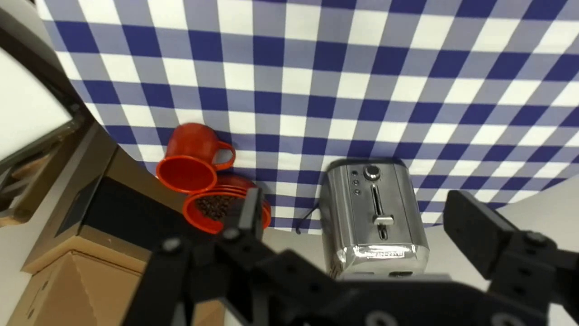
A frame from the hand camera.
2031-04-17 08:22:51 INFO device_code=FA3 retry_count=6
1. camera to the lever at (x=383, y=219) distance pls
19.2 in
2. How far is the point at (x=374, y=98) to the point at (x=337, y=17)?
5.5 in
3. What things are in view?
Checked cloth, toaster, mugs, cardboard boxes, black gripper parts
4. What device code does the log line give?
The device code is FA3.
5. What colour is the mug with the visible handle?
The mug is red-orange.
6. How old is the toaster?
I can't tell the toaster's age from the photo.
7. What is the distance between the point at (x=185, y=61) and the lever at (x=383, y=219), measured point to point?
14.2 in
